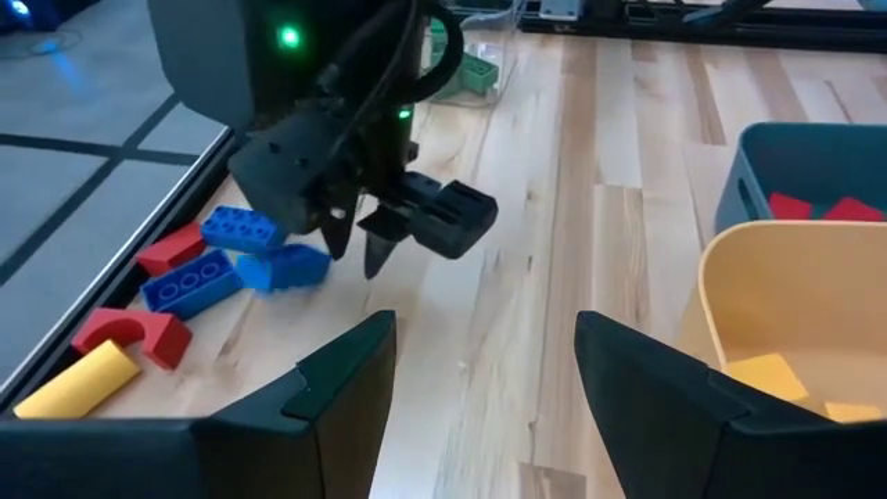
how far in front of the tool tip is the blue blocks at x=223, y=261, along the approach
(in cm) 23.6 centimetres from the fingertips.
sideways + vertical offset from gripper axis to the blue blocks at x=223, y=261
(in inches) Move 7.5 inches to the left and 2.8 inches down.
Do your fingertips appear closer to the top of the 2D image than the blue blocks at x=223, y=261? No.
